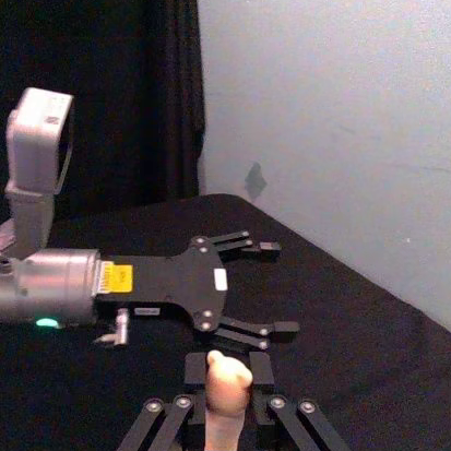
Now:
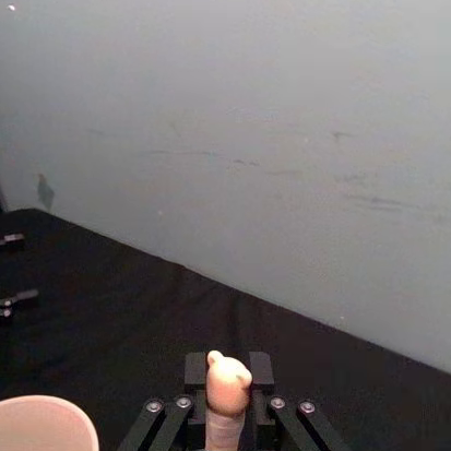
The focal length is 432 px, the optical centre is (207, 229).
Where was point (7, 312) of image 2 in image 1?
[263, 344]
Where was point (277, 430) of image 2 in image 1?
on the gripper
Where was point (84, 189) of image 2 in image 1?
[307, 189]
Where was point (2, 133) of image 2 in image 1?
[224, 112]
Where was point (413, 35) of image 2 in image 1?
out of view
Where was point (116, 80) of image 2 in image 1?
[401, 72]
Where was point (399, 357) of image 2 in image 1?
out of view
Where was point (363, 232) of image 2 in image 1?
out of view
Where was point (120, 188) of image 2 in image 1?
[359, 199]
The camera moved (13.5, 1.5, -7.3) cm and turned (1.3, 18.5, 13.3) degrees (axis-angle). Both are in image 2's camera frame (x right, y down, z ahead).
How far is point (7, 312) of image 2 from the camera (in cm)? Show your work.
Match in image 1: (263, 344)
Lens distortion: small
With the camera's turn undone = (263, 344) rotated by (-1.3, -18.5, -13.3) degrees = (150, 355)
Shift in x = 150 - 7 = 143 px
Pixels from centre = 150 - 207 = -57 px
Depth = (focal length * move right - pixels from centre * move ahead) / shift = (432 * 13.5 - (-57) * (-7.3)) / 143 = (5832 - 416.1) / 143 = 5415.9 / 143 = 37.9 cm
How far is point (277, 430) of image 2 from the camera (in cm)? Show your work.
Match in image 1: it moves with the camera, so can't triangulate
Depth ~ 13.2 cm
